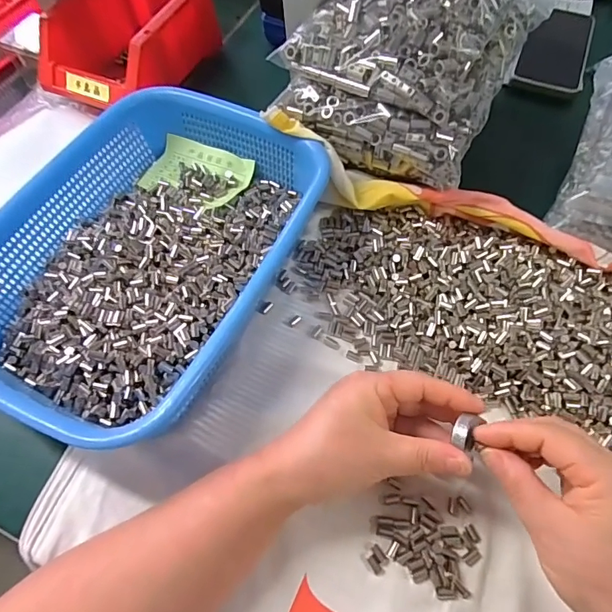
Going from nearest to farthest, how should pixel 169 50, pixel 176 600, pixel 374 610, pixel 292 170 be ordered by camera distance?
pixel 176 600 → pixel 374 610 → pixel 292 170 → pixel 169 50

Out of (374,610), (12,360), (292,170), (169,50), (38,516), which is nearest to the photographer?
(374,610)

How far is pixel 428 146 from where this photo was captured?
1.117 ft

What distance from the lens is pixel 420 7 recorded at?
34.4 centimetres

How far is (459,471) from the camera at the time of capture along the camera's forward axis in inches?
9.84

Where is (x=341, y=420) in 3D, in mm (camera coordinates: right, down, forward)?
(21, 67, 265)

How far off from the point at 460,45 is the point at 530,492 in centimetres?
30.5

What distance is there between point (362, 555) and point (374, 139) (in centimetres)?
29.7

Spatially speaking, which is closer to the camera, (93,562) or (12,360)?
(93,562)

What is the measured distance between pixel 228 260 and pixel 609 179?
0.288 meters

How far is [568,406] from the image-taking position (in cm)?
31.8

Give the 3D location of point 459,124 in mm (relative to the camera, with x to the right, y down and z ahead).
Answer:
(118, -139, 347)

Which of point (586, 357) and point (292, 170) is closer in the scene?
point (586, 357)

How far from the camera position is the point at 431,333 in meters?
0.356

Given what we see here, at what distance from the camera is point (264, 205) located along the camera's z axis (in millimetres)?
408

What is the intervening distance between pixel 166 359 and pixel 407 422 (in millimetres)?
171

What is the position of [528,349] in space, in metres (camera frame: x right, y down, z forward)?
(0.166, 0.032, 0.333)

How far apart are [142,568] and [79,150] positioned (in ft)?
1.050

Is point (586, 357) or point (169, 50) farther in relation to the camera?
point (169, 50)

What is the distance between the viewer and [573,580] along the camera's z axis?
0.694ft

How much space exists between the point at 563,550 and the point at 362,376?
0.133 metres

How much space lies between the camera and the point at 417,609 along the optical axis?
275 mm

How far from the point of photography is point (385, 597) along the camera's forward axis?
10.96 inches
